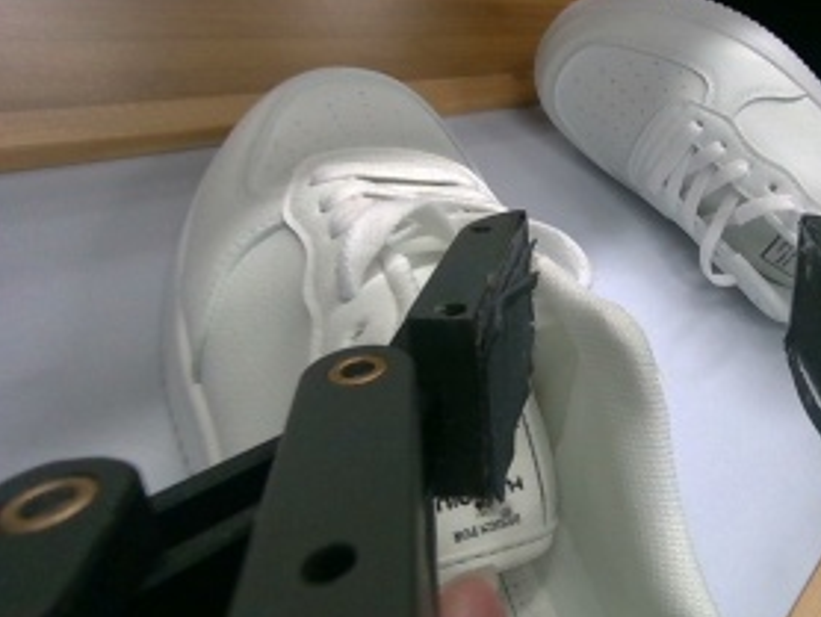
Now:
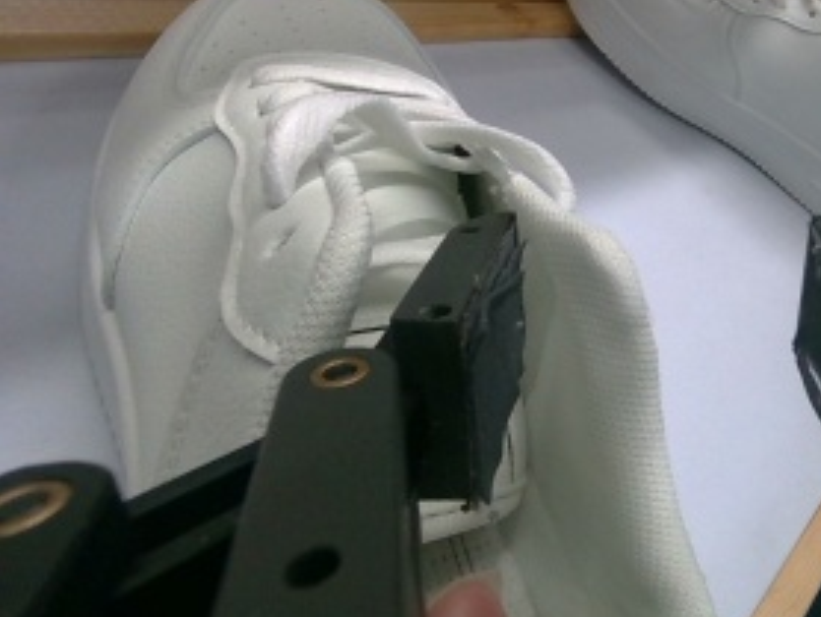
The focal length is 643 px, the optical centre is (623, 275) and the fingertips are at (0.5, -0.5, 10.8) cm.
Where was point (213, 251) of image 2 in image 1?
[292, 334]
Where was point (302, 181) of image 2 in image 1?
[368, 277]
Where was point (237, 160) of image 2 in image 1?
[306, 254]
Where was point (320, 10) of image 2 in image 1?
[363, 105]
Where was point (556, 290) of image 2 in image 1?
[579, 358]
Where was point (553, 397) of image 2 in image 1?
[579, 449]
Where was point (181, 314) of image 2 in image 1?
[265, 388]
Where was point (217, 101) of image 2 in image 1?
[283, 199]
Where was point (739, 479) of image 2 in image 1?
[755, 518]
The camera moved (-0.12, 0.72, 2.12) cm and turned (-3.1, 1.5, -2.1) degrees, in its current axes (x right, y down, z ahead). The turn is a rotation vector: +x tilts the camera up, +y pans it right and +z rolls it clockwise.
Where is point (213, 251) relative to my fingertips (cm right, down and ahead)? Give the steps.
In image 1: (292, 334)
Lens distortion: small
With the camera's turn undone = (292, 334) rotated by (3.1, -1.5, 2.1) degrees = (270, 287)
Disparity in x = 270 - 213 = 57 px
Pixels from centre = 270 - 623 = -353 px
Depth = (focal length * move right - pixels from centre * move ahead) / disparity = (643 * (-0.12) - (-353) * 2.12) / 57 = (-77.16 - (-748.36)) / 57 = 671.2 / 57 = 11.8 cm
Right of the camera = (x - centre x) * depth / focal length = (213 - 623) * 11.8 / 643 = -7.5 cm
Down from the camera = (y - centre y) * depth / focal length = (251 - 275) * 11.8 / 643 = -0.4 cm
From the fingertips = (right, down, depth) - fingertips = (-7.5, -0.4, 11.8) - (0.5, -0.5, 10.8) = (-8.0, 0.1, 1.0) cm
Between the fingers? no
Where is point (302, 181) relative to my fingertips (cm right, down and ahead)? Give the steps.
In image 1: (368, 277)
Lens distortion: small
With the camera's turn undone = (368, 277) rotated by (3.1, -1.5, 2.1) degrees = (349, 232)
Disparity in y = 232 - 181 = 51 px
Pixels from centre = 232 - 275 = -43 px
Depth = (focal length * move down - pixels from centre * move ahead) / disparity = (643 * 0.72 - (-43) * 2.12) / 51 = (462.96 - (-91.16)) / 51 = 554.12 / 51 = 10.9 cm
Right of the camera = (x - centre x) * depth / focal length = (302 - 623) * 10.9 / 643 = -5.4 cm
Down from the camera = (y - centre y) * depth / focal length = (181 - 275) * 10.9 / 643 = -1.6 cm
From the fingertips = (right, down, depth) - fingertips = (-5.4, -1.6, 10.9) - (0.5, -0.5, 10.8) = (-5.9, -1.1, 0.1) cm
Between the fingers? no
